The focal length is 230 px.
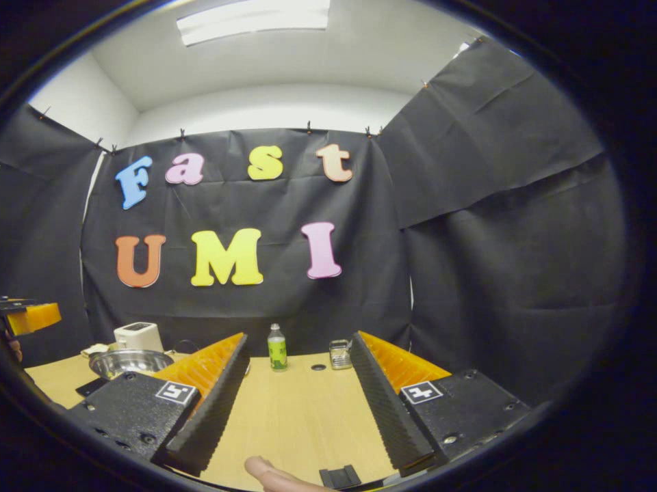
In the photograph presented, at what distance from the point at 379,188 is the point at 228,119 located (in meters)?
1.23

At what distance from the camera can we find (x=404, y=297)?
111.0cm

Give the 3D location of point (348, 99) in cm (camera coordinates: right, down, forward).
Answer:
(23.1, -147.4, 154.7)

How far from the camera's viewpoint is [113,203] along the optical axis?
0.83 m

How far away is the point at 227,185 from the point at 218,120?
2.412 feet

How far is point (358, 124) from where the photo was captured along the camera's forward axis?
4.776ft

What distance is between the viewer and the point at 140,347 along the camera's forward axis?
0.51 metres

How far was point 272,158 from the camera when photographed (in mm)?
1202

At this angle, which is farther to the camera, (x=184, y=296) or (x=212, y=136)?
(x=212, y=136)

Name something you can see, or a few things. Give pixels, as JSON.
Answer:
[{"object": "small square black-and-white marker", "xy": [174, 392]}]

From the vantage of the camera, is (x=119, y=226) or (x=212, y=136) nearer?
(x=119, y=226)

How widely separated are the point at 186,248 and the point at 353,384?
102.5 centimetres

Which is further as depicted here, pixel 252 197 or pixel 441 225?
pixel 252 197

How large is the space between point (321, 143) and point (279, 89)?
3.109 ft

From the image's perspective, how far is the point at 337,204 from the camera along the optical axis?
1.19 meters

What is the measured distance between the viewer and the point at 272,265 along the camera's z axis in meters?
1.05

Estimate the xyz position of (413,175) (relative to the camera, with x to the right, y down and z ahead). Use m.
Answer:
(0.457, -0.413, 1.047)

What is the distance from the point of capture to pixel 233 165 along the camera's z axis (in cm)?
113.2
